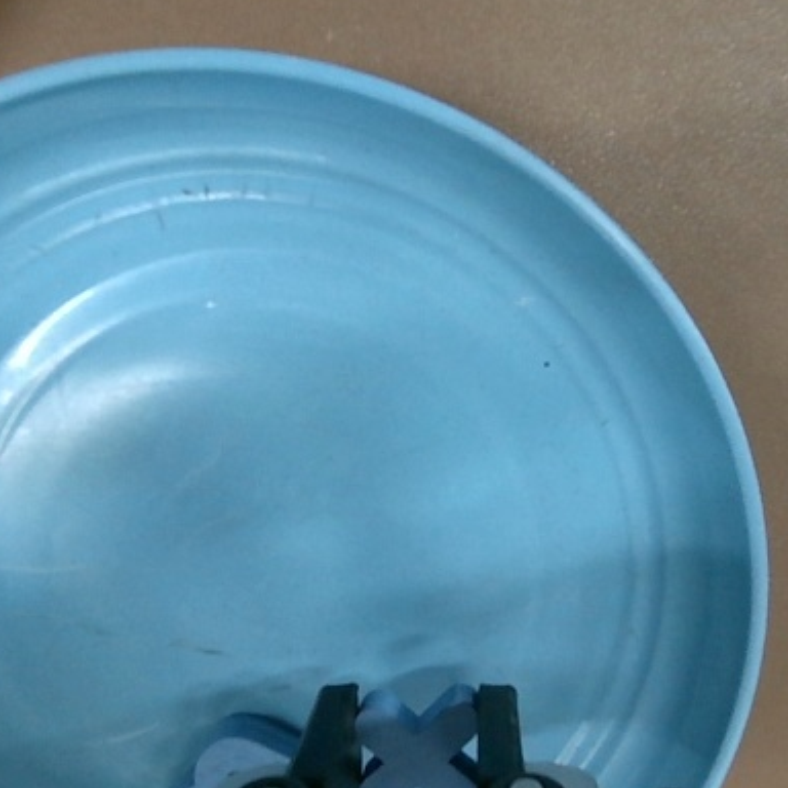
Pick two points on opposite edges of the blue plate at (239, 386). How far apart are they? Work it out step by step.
Real size ≈ 13.1 cm
Edges: (183, 52), (288, 719)
Apparent size = √((288 - 183)² + (719 - 52)²) = 675 px
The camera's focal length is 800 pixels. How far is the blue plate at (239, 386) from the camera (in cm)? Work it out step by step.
Depth = focal length · real size / apparent size = 800 · 13.1 / 675 = 15.5 cm
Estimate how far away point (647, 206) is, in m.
0.16
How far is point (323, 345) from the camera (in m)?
0.16
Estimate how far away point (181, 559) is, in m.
0.17
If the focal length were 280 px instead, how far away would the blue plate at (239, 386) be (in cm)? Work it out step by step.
Depth = focal length · real size / apparent size = 280 · 13.1 / 675 = 5.4 cm
